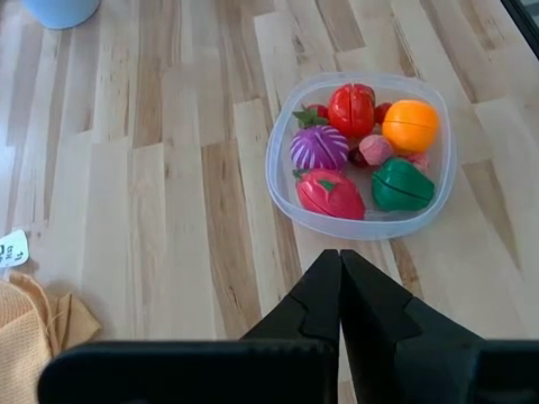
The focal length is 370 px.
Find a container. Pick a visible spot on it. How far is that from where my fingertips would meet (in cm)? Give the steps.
Where the fingertips would meet: at (345, 268), depth ≈ 11.0 cm
Container: at (384, 225), depth ≈ 33.4 cm
Ahead = object depth - fingertip depth = 33.4 - 11.0 = 22.4 cm
Right of the fingertips ≈ 5.7 cm
Down from the fingertips ≈ -0.1 cm
Straight-line distance = √(ahead² + right² + down²) = √(22.4² + 5.7² + (-0.1)²) = 23.1 cm
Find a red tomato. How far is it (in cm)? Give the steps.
Position in the image: (352, 99)
Edge pixels: (351, 84), (351, 136)
Size in the image = 136 - 84 = 52 px
Physical size ≈ 5.1 cm
Distance from the camera = focal length × physical size / size in the image = 370 × 5.1 / 52 = 36.3 cm
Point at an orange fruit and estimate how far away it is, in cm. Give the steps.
Position in the image: (410, 127)
Edge pixels: (382, 126), (438, 126)
Size in the image = 438 - 382 = 56 px
Physical size ≈ 5.2 cm
Distance from the camera = focal length × physical size / size in the image = 370 × 5.2 / 56 = 34.4 cm
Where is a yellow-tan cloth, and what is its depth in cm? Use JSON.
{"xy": [30, 324], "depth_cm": 34.1}
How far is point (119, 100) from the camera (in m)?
0.458
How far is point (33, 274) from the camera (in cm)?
37.3
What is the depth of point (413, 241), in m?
0.344
